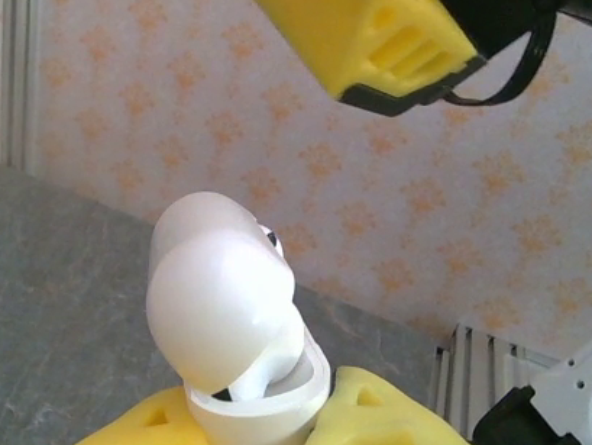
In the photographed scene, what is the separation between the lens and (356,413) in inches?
3.09

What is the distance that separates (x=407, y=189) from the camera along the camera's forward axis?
74.4cm

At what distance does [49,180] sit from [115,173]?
132 millimetres

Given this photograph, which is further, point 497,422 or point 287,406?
point 497,422

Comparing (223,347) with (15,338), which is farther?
(15,338)

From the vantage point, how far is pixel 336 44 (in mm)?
101

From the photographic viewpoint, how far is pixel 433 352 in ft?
2.39

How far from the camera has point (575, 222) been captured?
0.70 m

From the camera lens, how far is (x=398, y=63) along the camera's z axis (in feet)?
0.37

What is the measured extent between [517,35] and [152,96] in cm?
71.1

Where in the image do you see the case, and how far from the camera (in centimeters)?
(243, 431), 7.4 centimeters

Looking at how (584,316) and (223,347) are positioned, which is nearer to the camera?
(223,347)

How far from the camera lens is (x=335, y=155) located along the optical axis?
755 millimetres

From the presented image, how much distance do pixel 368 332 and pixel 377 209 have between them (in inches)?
6.33

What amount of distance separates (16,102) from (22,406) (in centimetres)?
52.0

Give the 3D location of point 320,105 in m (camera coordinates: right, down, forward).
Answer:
(0.031, -0.151, 0.732)

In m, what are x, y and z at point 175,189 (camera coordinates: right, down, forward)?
(-0.179, -0.050, 0.834)

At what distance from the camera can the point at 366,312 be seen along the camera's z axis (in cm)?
76.6
